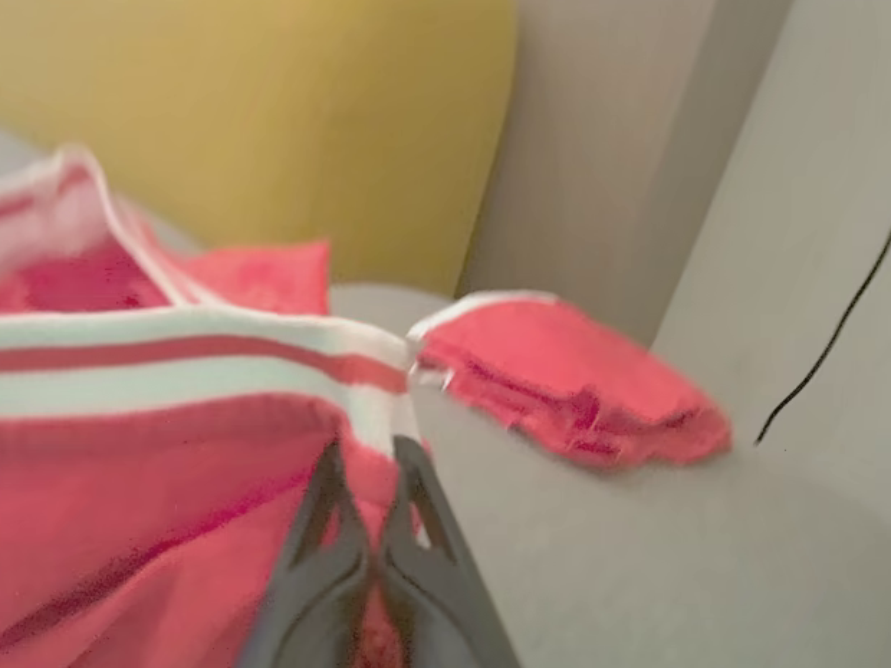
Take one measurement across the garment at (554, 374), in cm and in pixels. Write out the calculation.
True size ~ 18.4 cm
Edges: (442, 312), (703, 457)
Apparent size = sqrt((703 - 442)**2 + (457 - 312)**2) = 299 px
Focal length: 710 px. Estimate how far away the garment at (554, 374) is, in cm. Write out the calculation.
Depth = focal length * true size / apparent size = 710 * 18.4 / 299 = 43.7 cm
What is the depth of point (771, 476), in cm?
44.2
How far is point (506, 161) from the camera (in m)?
0.870
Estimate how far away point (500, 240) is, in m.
0.899
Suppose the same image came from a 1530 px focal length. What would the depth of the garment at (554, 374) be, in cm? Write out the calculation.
Depth = focal length * true size / apparent size = 1530 * 18.4 / 299 = 94.2 cm
